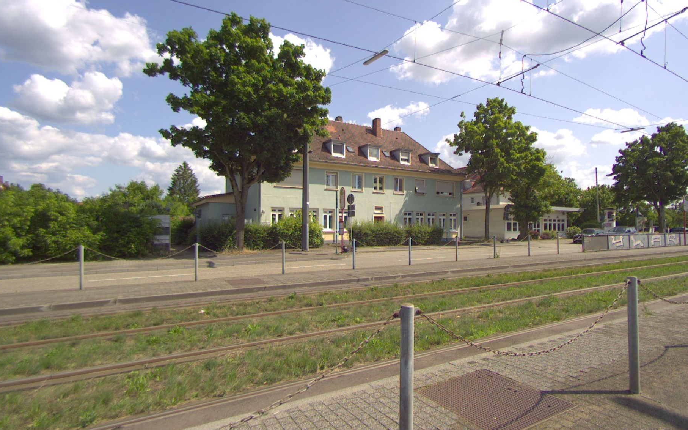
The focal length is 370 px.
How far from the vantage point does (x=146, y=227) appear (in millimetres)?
17894

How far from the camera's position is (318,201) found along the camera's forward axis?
2923 centimetres

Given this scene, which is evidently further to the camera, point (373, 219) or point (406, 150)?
point (406, 150)

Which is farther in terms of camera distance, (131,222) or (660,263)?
(131,222)

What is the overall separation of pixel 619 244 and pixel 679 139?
3480 cm

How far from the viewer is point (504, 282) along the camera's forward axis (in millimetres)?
9569

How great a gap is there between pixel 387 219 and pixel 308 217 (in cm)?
972

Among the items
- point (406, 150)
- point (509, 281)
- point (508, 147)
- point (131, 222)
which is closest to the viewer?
point (509, 281)

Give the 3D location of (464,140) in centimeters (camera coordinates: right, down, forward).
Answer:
(1054, -625, 3245)

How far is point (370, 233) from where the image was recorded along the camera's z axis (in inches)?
1064

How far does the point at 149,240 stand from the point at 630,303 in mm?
19180

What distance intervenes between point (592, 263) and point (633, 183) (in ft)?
130

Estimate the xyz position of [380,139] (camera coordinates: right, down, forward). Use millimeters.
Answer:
(3563, -7063, 36449)

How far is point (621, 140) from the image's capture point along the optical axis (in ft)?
162

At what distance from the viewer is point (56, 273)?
13423 mm

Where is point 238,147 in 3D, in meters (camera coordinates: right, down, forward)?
(-5.26, -3.23, 18.81)

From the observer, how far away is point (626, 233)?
72.3ft

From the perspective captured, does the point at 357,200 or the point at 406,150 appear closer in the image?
the point at 357,200

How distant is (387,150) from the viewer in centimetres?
3495

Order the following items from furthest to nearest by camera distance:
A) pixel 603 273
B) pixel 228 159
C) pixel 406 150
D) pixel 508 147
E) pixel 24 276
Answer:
1. pixel 406 150
2. pixel 508 147
3. pixel 228 159
4. pixel 24 276
5. pixel 603 273

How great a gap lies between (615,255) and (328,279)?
48.2 feet

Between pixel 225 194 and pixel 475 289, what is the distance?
23.6 m

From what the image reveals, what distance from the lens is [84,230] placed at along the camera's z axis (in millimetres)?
16603
